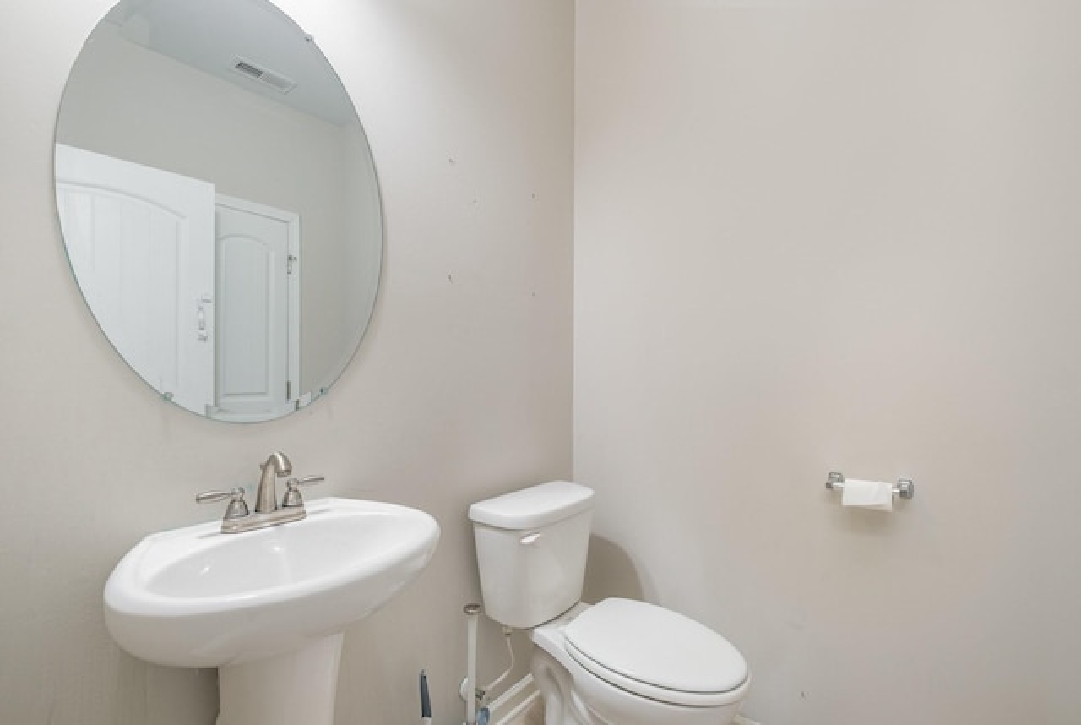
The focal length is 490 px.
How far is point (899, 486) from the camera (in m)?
1.228
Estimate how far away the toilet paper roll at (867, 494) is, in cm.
122.8
